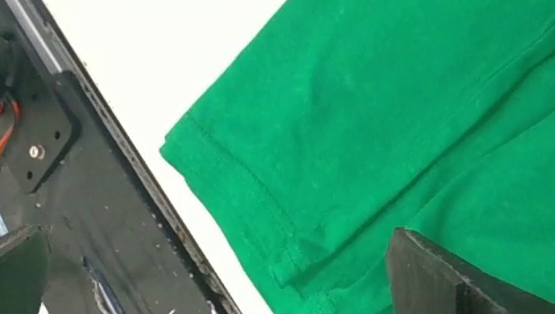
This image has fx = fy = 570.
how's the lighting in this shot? bright, with the white surface looking washed out
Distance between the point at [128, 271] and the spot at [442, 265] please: Somewhere around 27.2cm.
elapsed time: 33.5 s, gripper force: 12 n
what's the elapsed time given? 33.5 s
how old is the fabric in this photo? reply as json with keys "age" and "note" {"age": null, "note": "can't tell the fabric's age from a photo"}
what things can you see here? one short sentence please there's a folded green cloth on a white surface, some black hardware with a screw and wires on the left, and dark gripper fingers at the bottom edges.
